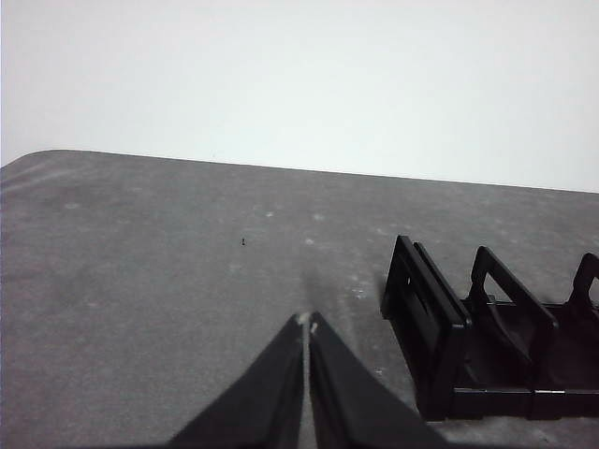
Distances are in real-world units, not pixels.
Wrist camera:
distance from the spot at pixel (205, 110) to the spot at pixel (219, 88) is roughly 4 cm
Along the camera's viewing axis, the spot at pixel (77, 374) is 29 cm out.
The distance from the camera to the spot at pixel (435, 308) comes out to 27 cm.
